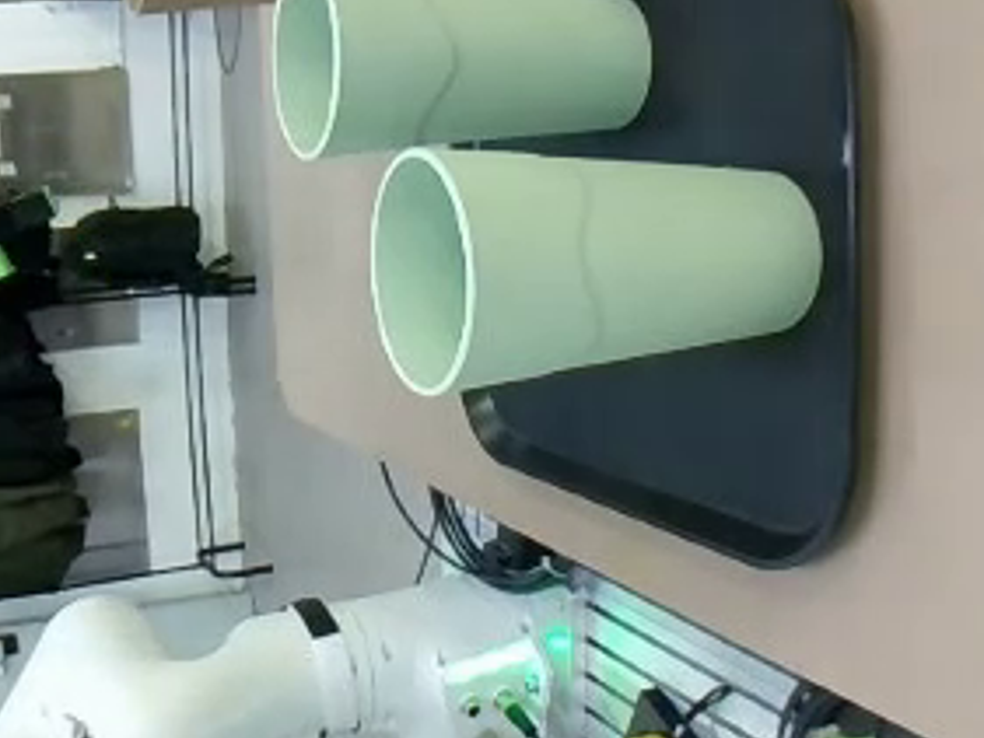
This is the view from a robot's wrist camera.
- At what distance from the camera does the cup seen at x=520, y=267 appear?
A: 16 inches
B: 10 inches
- A
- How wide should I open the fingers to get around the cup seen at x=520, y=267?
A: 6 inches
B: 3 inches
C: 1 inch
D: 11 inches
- B
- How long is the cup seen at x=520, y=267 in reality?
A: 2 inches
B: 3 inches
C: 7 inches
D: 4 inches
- C
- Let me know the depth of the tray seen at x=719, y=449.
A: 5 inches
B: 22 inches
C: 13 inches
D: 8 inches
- B
